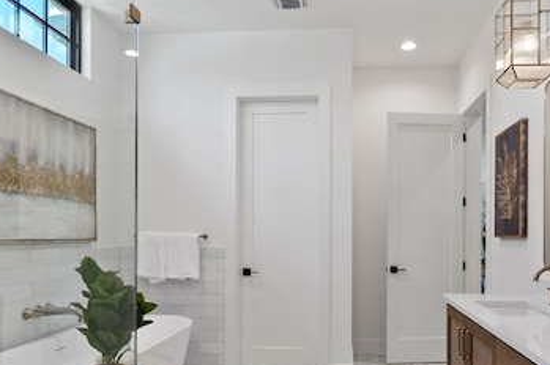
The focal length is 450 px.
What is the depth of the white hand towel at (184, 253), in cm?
363.7
